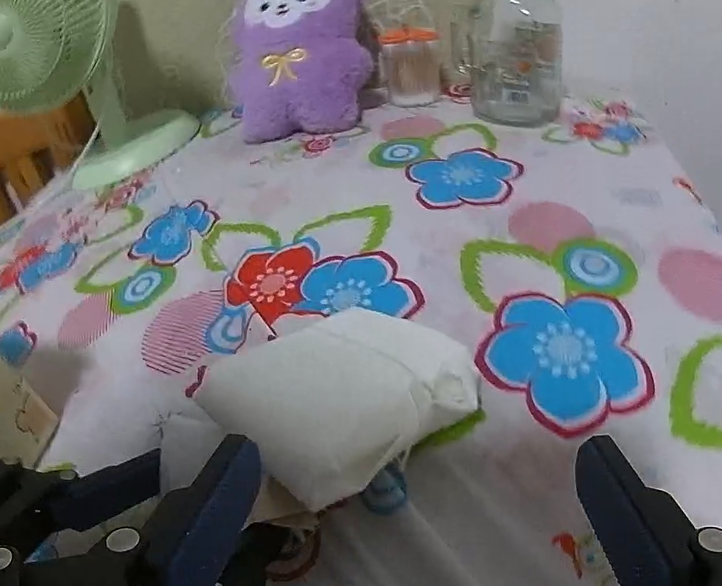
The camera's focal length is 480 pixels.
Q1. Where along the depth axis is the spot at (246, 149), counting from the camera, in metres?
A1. 0.445 metres.

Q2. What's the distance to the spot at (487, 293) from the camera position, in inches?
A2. 9.4 inches.

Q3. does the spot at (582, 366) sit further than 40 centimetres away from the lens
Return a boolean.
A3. False

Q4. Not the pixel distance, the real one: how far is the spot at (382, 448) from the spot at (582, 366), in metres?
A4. 0.101 metres.

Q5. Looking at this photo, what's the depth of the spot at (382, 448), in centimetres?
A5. 15.2 centimetres.

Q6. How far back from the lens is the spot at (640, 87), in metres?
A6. 0.458 metres.

